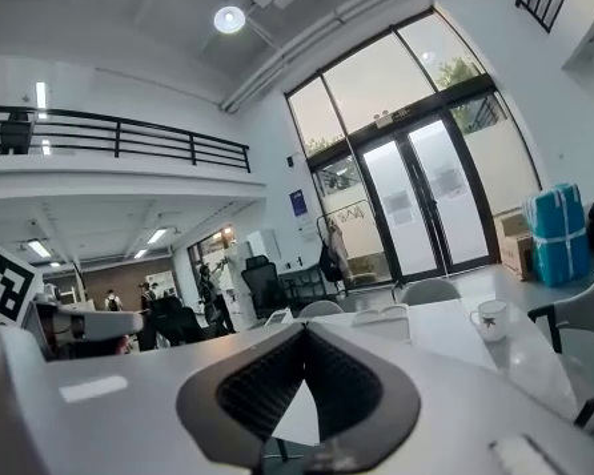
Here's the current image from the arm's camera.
Need the closer of the spot at <147, 338> and the box @ <386, 313> to the camera.
box @ <386, 313>

Need the closer of the spot at <493, 256> and the spot at <257, 67> to the camera.
spot at <493, 256>

Need the closer of the spot at <457, 261> and the spot at <219, 184> to the camera.
spot at <457, 261>

Find the depth of the spot at <333, 205>. Measure in m. Just the number.
3.44

Distance of the spot at <386, 56> from the lens in m? Just the number.
2.40

